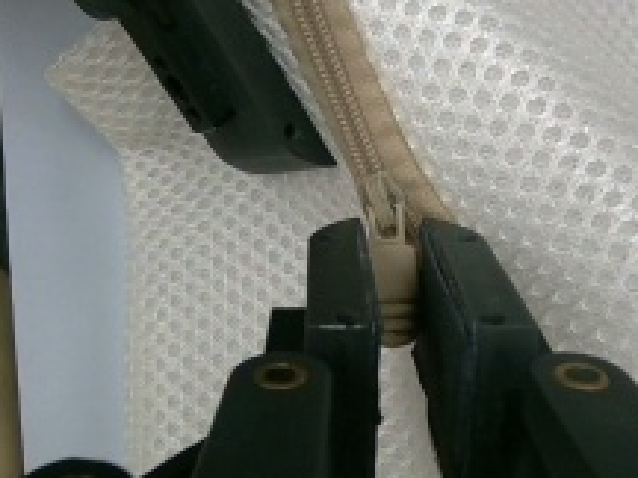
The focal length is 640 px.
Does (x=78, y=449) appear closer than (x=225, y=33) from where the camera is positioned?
No

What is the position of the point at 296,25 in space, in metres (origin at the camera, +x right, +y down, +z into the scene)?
(-0.003, -0.032, 0.097)

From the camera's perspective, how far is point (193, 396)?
5.33 inches

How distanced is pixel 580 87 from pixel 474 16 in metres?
0.019

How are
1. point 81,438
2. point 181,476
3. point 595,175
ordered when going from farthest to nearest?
point 81,438
point 595,175
point 181,476

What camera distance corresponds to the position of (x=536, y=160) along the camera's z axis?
0.302 ft

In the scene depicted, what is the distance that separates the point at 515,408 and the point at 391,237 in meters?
0.032

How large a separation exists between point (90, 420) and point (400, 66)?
0.117 m

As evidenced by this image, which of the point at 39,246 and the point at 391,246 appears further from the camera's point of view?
the point at 39,246

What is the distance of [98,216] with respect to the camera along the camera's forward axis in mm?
162

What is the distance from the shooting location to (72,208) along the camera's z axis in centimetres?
16.3

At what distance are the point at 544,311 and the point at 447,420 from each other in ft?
0.085

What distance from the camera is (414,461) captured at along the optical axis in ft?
0.332

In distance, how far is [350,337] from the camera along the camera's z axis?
0.073 metres

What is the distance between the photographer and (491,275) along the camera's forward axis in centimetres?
8.0

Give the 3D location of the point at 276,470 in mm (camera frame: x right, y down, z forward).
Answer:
(-4, 20, 56)

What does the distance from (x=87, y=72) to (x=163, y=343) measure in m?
0.063

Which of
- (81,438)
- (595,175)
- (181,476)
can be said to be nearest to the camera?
(181,476)

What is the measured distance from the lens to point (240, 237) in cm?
13.7

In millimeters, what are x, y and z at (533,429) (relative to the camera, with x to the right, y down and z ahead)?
(22, 19, 64)

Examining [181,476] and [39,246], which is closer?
[181,476]

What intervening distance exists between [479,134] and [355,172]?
0.019 meters

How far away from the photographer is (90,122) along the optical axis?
0.503 ft
